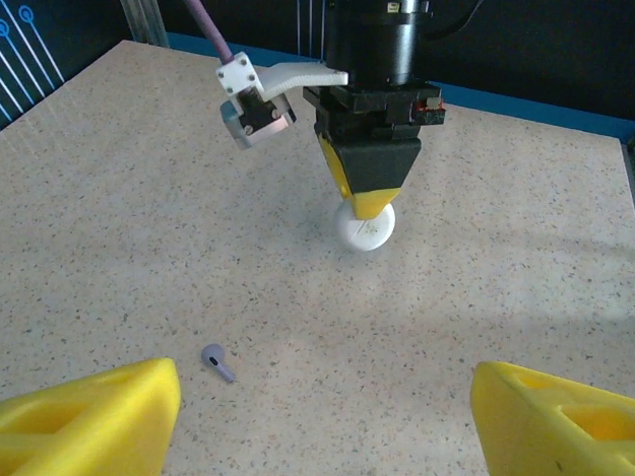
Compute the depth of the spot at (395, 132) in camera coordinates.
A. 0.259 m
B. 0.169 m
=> A
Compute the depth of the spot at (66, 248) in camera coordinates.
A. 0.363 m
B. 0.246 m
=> A
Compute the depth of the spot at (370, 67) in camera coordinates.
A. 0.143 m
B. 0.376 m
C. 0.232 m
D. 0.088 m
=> C
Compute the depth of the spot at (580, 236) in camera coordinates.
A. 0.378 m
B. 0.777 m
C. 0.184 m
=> A
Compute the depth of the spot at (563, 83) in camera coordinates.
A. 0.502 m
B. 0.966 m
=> A
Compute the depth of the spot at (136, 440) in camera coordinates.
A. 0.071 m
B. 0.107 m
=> A
